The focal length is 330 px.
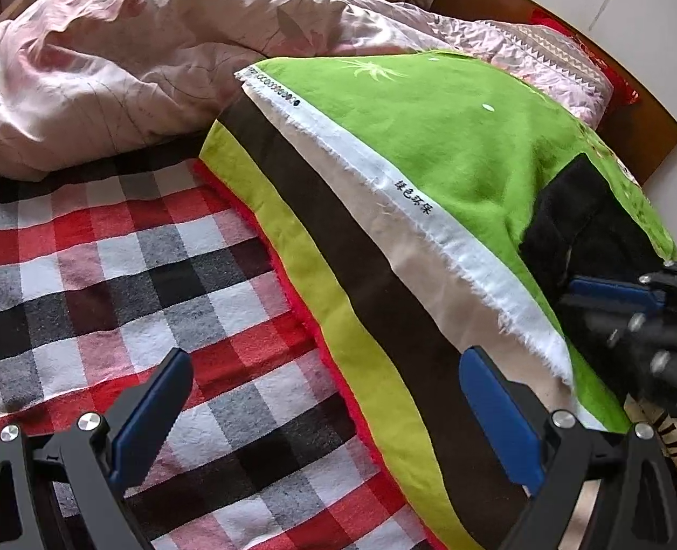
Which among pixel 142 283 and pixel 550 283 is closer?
pixel 550 283

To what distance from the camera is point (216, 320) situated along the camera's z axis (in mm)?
251

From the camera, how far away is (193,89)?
300 millimetres

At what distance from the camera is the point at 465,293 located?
15.0 centimetres

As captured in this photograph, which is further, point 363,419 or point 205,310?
point 205,310

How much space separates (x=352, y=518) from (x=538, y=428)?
0.215 meters

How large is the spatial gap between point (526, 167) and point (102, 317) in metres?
0.320

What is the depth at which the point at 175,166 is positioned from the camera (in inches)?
12.36

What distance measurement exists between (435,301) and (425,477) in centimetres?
10.6

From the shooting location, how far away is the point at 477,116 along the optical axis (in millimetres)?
210

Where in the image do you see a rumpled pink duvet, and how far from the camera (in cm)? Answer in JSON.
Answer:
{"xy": [156, 55], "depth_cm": 28.4}

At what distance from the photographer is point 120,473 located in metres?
0.055

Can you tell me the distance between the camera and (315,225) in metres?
0.237

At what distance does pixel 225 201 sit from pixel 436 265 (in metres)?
0.234

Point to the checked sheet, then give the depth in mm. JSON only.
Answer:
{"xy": [125, 292], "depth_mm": 226}

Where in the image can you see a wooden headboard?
(650,129)

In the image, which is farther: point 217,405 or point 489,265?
point 217,405

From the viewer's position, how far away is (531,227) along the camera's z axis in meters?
0.161

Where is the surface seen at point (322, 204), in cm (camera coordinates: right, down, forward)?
(-1.1, -4.8, 22.4)

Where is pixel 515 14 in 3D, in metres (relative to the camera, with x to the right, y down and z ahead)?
(0.890, -1.255, 1.076)
